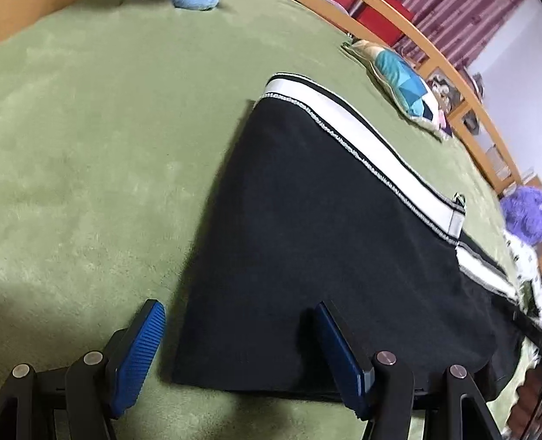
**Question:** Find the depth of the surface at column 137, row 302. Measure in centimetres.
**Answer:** Estimated at 10.3 centimetres.

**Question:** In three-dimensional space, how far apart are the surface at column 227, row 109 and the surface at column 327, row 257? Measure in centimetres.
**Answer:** I get 14.9 centimetres.

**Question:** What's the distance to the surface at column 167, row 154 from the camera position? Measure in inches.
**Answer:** Depth: 6.1 inches.

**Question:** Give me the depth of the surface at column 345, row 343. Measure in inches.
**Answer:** The camera is 3.4 inches from the surface at column 345, row 343.

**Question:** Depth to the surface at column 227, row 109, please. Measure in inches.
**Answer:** 8.5 inches.

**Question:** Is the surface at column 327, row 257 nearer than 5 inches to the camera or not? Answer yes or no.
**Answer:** no

